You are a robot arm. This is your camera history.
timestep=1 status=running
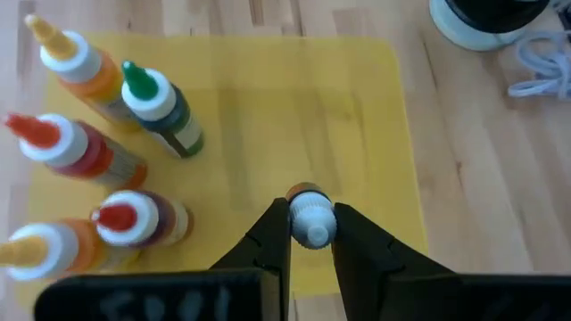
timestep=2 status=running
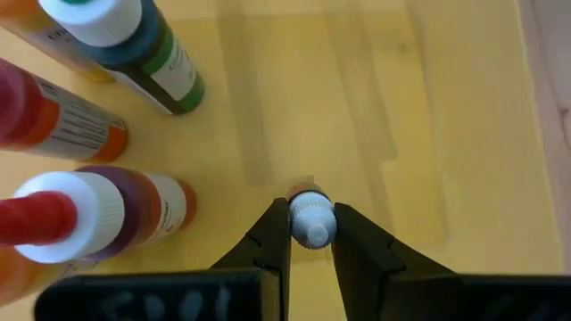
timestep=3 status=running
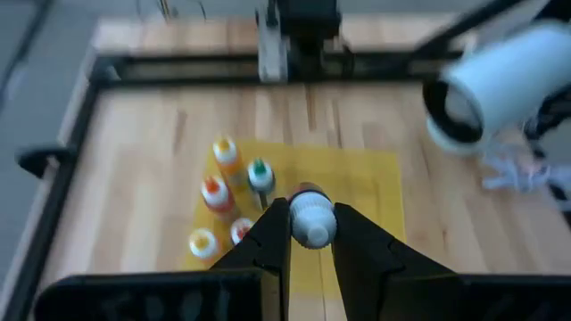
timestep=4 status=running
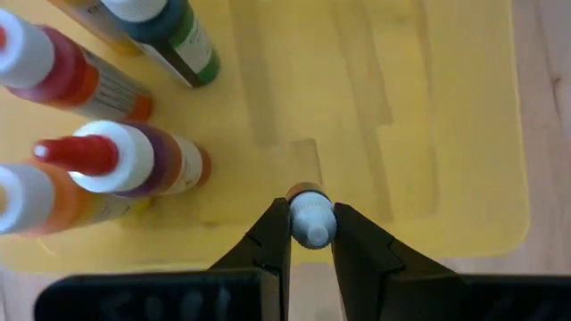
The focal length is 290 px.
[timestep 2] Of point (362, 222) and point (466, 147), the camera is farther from point (466, 147).
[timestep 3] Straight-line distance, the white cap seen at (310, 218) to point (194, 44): 56.5 cm.
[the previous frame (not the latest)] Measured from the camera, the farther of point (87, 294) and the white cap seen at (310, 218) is the white cap seen at (310, 218).
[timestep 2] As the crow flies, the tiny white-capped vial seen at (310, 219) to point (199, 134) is 12.0 cm.
